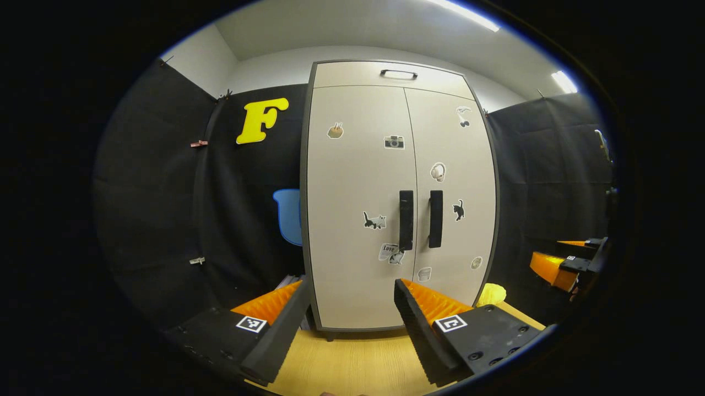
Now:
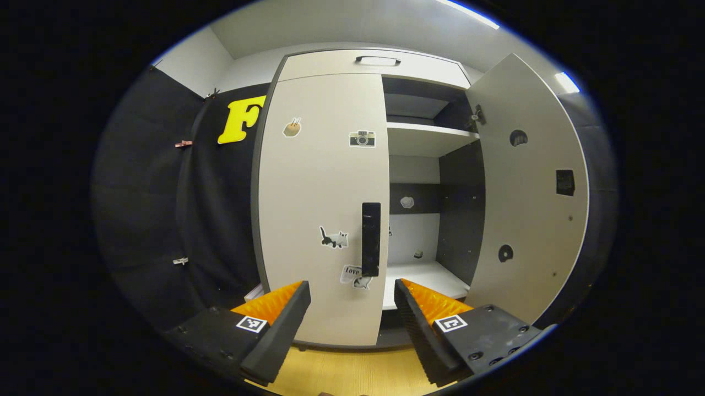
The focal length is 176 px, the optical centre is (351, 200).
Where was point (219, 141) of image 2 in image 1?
[238, 141]
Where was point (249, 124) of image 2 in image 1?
[268, 125]
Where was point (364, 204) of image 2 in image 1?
[401, 192]
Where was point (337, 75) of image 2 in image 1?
[367, 86]
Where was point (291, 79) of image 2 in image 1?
[325, 87]
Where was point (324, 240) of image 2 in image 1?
[366, 222]
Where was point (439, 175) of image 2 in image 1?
hidden
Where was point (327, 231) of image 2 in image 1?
[369, 215]
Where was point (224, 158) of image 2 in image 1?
[243, 157]
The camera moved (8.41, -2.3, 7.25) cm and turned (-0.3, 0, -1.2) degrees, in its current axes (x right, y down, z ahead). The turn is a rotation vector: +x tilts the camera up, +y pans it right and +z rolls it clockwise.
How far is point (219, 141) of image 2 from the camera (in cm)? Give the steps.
In image 1: (238, 141)
Lens distortion: too large to triangulate
Estimated depth ~ 69.0 cm
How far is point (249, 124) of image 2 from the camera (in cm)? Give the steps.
In image 1: (268, 125)
Lens distortion: too large to triangulate
Estimated depth ~ 70.8 cm
